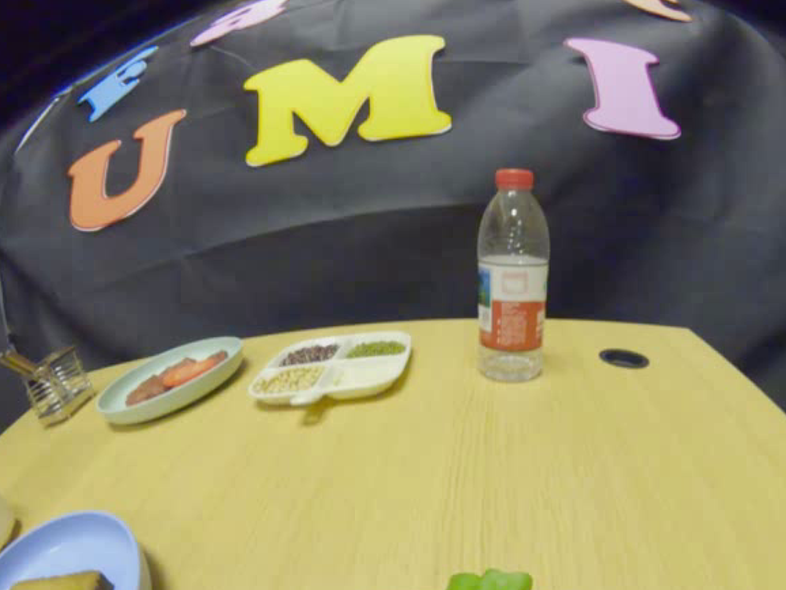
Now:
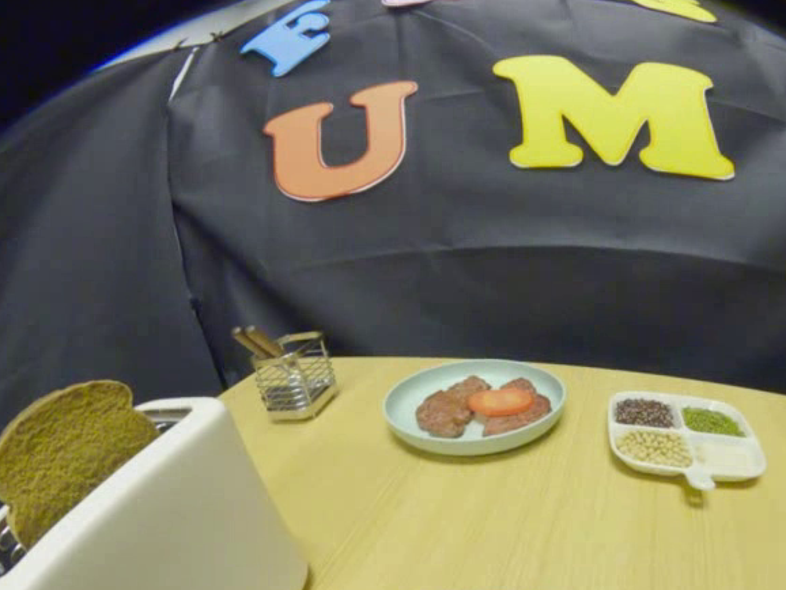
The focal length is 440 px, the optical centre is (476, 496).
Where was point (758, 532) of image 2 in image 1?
[364, 437]
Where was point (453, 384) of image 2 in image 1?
[168, 366]
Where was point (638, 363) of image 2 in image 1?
[363, 321]
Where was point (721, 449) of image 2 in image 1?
[363, 370]
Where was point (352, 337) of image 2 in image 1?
[128, 345]
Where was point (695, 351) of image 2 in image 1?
[417, 299]
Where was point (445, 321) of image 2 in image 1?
[194, 315]
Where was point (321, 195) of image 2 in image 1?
[101, 223]
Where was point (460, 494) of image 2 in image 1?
[130, 451]
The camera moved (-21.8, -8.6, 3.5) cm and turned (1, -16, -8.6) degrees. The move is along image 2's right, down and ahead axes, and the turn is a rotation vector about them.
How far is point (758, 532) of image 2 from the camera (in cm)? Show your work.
Match in image 1: (364, 437)
Lens distortion: too large to triangulate
Estimated depth ~ 30.8 cm
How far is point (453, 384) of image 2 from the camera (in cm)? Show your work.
Match in image 1: (168, 366)
Lens distortion: too large to triangulate
Estimated depth ~ 53.6 cm
